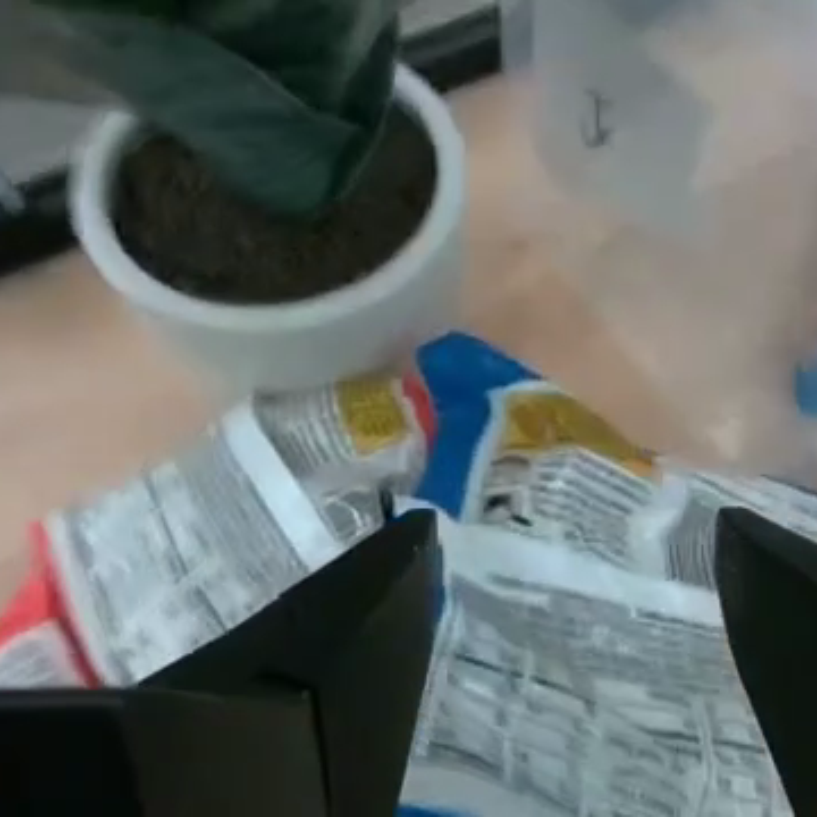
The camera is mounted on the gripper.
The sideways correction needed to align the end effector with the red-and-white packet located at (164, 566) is nine centimetres left.
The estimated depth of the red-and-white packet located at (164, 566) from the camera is seventeen centimetres.
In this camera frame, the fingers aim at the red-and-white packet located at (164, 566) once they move down.
